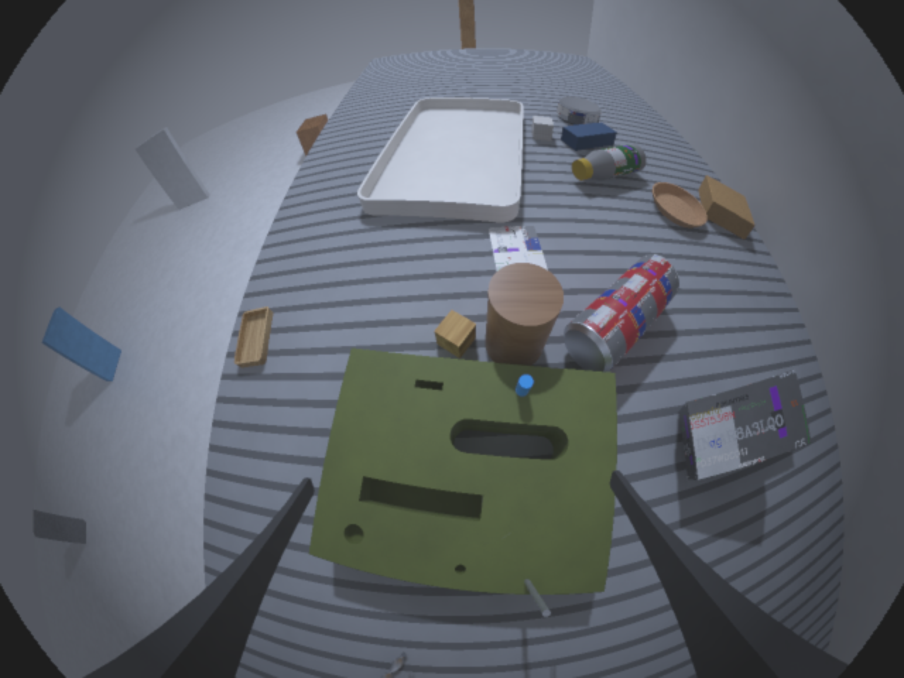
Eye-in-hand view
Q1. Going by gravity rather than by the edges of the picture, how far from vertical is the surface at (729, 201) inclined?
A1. 89 deg

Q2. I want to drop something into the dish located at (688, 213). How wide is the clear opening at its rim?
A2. 8.9 cm

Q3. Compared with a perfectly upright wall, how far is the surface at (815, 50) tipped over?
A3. 0 deg

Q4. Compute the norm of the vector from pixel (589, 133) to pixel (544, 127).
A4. 7.5 cm

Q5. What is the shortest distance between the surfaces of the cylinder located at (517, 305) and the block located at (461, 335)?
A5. 0.8 cm

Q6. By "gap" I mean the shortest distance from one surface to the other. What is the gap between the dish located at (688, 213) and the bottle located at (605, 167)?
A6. 3.5 cm

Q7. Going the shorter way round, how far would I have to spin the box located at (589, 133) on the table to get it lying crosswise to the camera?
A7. 25 deg

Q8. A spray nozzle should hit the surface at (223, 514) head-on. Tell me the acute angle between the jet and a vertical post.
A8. 0 deg

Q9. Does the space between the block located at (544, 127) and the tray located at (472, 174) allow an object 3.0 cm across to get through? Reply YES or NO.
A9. NO

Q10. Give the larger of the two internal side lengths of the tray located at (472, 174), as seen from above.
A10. 33.2 cm

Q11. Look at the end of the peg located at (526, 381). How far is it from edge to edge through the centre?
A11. 0.9 cm

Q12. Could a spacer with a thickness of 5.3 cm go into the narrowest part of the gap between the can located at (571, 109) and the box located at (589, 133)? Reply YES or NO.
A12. NO

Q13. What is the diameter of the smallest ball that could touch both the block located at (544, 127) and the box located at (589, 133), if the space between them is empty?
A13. 1.6 cm

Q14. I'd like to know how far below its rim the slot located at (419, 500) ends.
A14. 2.5 cm

